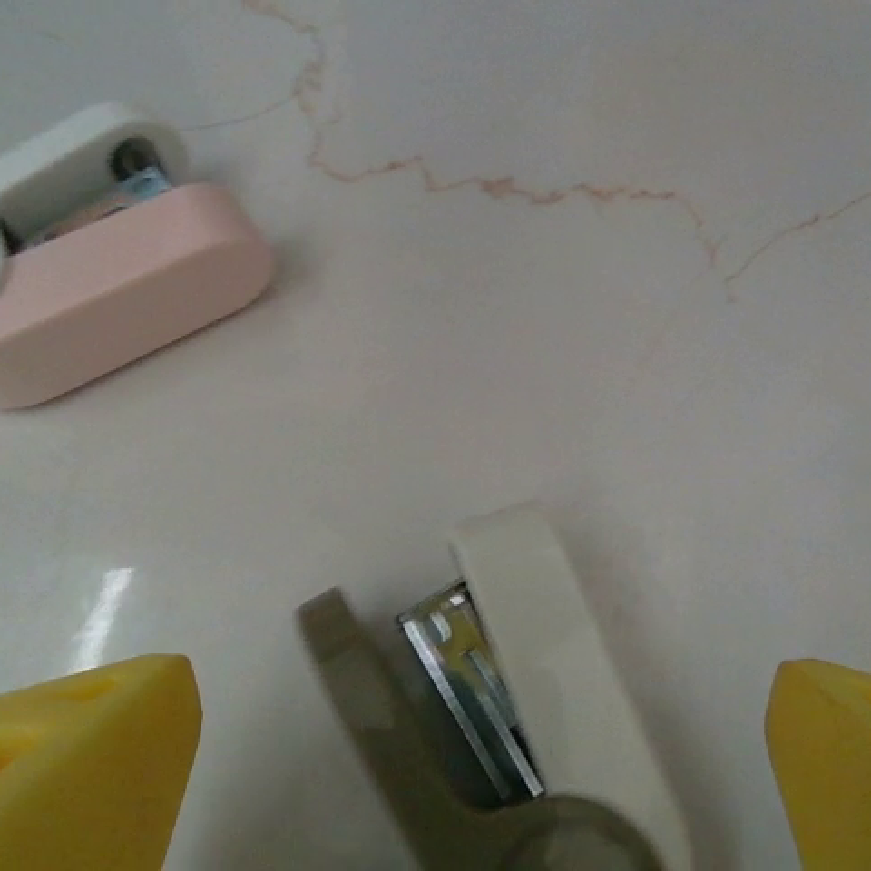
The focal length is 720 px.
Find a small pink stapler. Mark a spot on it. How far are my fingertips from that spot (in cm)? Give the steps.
Where the fingertips would meet: at (483, 690), depth ≈ 9.4 cm
Small pink stapler: at (71, 254), depth ≈ 12.4 cm
Forward = object depth - fingertip depth = 12.4 - 9.4 = 3.0 cm
Right of the fingertips ≈ -7.2 cm
Down from the fingertips ≈ -6.5 cm
Total distance = √(forward² + right² + down²) = √(3.0² + (-7.2)² + (-6.5)²) = 10.2 cm
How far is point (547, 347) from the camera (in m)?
0.148
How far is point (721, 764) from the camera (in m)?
0.117
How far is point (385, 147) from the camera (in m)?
0.169
